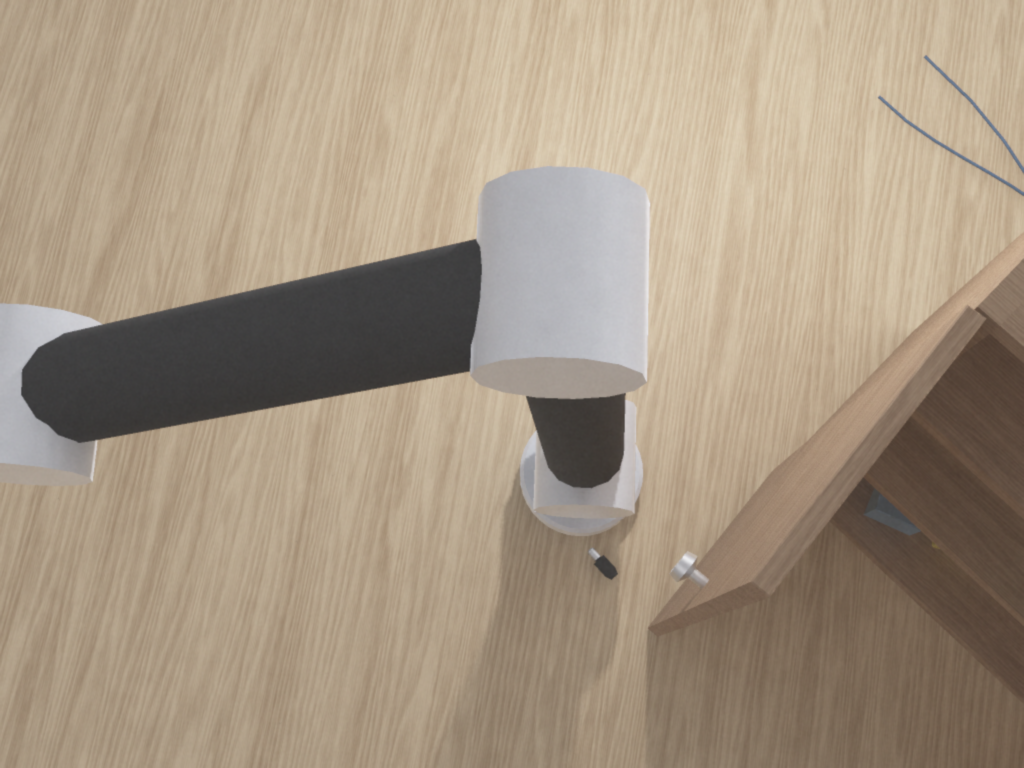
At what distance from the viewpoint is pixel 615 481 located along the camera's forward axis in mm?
1221

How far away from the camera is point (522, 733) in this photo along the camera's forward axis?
1317 millimetres

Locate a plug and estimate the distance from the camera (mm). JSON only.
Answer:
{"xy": [603, 564], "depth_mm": 1342}

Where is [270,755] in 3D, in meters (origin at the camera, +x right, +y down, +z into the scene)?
(-0.250, 0.384, 1.314)

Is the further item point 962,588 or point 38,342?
point 962,588

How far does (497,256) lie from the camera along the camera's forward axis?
700mm

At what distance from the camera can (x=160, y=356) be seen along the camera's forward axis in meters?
0.80

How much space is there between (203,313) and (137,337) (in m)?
0.05

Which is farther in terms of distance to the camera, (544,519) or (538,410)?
(544,519)

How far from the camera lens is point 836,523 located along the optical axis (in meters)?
1.35

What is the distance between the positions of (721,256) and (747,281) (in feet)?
0.13

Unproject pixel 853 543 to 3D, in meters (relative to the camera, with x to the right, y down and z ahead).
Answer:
(0.366, 0.171, 1.359)

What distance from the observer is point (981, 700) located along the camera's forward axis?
132.2 cm

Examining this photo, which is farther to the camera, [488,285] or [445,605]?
[445,605]

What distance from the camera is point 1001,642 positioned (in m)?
1.32

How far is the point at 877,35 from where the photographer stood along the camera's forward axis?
1.50 meters

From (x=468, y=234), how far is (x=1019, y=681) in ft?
2.48

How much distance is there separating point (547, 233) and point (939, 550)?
0.83m
